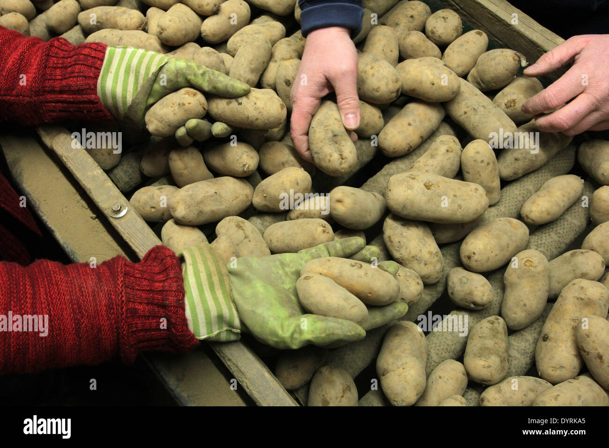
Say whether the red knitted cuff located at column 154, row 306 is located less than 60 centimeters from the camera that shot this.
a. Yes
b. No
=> b.
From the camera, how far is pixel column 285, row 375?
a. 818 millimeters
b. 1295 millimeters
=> a.
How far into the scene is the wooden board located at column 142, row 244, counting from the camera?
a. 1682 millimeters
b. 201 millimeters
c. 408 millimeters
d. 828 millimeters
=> d.
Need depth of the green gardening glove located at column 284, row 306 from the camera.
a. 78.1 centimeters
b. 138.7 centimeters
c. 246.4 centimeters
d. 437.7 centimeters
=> a.
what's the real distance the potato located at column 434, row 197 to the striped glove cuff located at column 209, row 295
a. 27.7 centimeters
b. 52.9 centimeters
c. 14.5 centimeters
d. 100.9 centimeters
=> a.
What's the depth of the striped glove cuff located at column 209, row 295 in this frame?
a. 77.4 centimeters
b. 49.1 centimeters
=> a.
